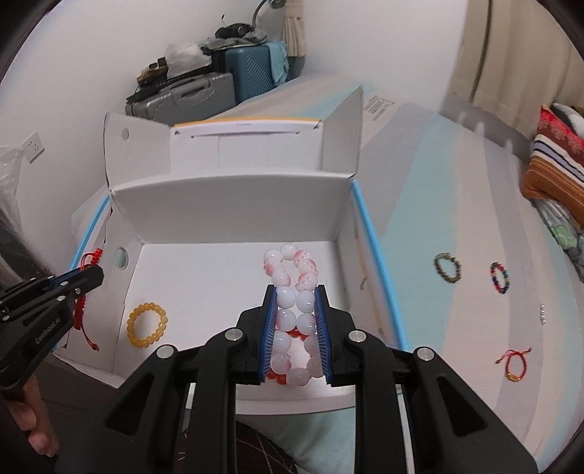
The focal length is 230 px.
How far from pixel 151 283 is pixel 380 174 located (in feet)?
1.696

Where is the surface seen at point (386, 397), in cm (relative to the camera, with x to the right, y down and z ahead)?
(2.4, 4.3, 4.6)

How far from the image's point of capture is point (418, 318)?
267mm

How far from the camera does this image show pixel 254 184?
0.848 feet

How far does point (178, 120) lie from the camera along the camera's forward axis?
2.214 ft

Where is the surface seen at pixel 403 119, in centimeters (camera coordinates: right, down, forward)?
(43.6, -49.2, 76.6)

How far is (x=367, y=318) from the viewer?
0.213 meters

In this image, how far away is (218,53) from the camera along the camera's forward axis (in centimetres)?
71.1

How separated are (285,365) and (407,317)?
0.238m

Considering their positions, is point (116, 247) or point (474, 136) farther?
point (474, 136)

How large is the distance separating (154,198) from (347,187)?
25.5 cm

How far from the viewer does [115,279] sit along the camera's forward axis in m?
0.240

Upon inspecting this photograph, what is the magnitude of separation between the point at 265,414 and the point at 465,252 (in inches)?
16.88

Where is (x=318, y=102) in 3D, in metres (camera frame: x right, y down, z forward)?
(0.084, -0.561, 0.806)

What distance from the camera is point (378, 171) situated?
1.650 ft

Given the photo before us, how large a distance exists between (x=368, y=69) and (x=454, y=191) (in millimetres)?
885

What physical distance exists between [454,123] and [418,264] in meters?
0.974

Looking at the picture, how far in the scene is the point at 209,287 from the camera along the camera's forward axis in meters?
0.285

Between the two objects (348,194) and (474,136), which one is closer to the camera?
(348,194)

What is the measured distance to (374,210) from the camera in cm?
40.5

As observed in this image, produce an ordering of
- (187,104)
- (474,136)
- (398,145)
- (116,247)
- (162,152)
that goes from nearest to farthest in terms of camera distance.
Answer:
(116,247) < (162,152) < (398,145) < (187,104) < (474,136)

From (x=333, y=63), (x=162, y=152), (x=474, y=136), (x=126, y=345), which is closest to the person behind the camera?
(x=126, y=345)
